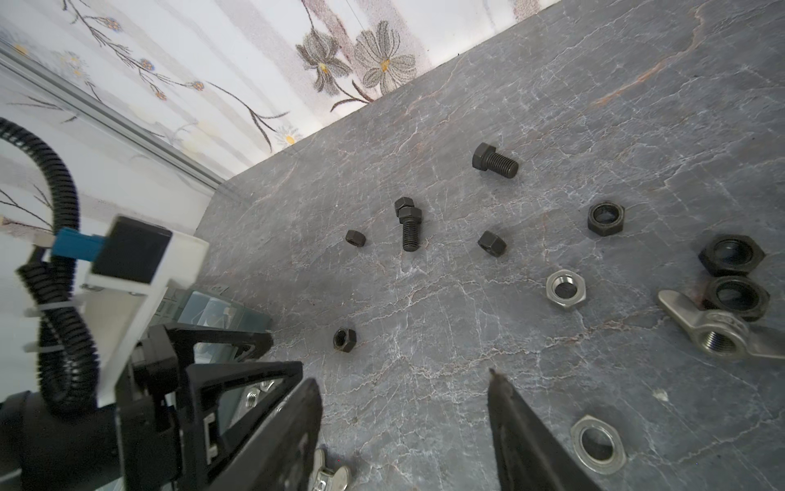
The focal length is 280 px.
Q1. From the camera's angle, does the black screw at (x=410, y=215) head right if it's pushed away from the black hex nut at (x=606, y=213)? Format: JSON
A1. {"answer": "no"}

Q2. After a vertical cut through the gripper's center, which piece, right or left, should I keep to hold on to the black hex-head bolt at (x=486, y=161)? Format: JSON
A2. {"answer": "right"}

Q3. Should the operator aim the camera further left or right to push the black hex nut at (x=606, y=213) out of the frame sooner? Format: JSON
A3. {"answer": "left"}

